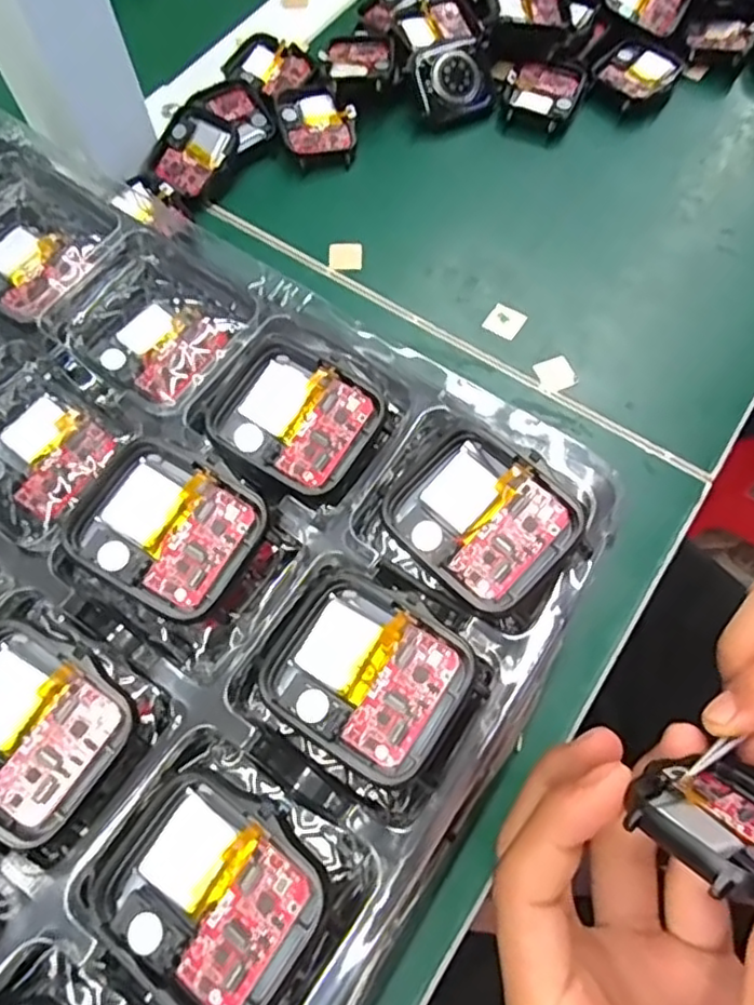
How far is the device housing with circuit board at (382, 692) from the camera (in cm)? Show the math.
Endpoints: (289, 620), (448, 731)
Actual size ≈ 4.4 cm
Apparent size = √((448 - 289)² + (731 - 620)²) = 194 px
Focal length ≈ 690 px
Depth = focal length · actual size / apparent size = 690 · 4.4 / 194 = 15.6 cm
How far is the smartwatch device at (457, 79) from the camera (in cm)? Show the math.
Endpoints: (442, 44), (462, 124)
Actual size ≈ 4.2 cm
Apparent size = √((462 - 442)² + (124 - 44)²) = 82 px
Depth = focal length · actual size / apparent size = 690 · 4.2 / 82 = 35.3 cm
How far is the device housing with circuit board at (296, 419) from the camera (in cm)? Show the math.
Endpoints: (221, 378), (351, 485)
Actual size ≈ 4.6 cm
Apparent size = √((351 - 221)² + (485 - 378)²) = 168 px
Depth = focal length · actual size / apparent size = 690 · 4.6 / 168 = 18.9 cm
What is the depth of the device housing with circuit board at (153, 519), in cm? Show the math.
Endpoints: (100, 480), (235, 575)
Actual size ≈ 4.1 cm
Apparent size = √((235 - 100)² + (575 - 480)²) = 165 px
Depth = focal length · actual size / apparent size = 690 · 4.1 / 165 = 17.1 cm
